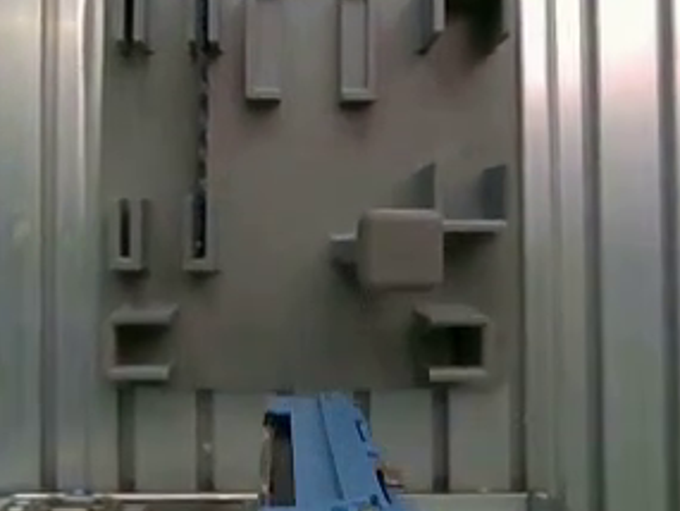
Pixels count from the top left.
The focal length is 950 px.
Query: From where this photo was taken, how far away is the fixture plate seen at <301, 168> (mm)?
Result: 472 mm
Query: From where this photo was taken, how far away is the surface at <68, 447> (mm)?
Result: 470 mm
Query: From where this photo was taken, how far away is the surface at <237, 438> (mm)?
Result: 478 mm
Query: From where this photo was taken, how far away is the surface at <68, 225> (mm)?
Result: 471 mm
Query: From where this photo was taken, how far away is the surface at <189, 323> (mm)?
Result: 469 mm
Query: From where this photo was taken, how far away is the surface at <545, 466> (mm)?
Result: 490 mm
